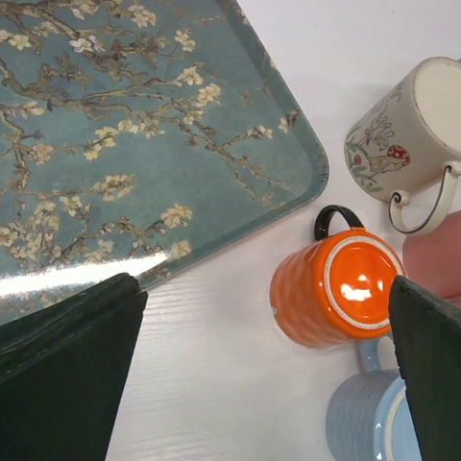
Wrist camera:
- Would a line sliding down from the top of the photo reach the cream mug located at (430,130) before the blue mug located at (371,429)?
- Yes
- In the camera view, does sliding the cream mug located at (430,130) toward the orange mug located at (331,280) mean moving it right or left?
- Left
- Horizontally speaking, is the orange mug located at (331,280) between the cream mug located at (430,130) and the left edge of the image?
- Yes
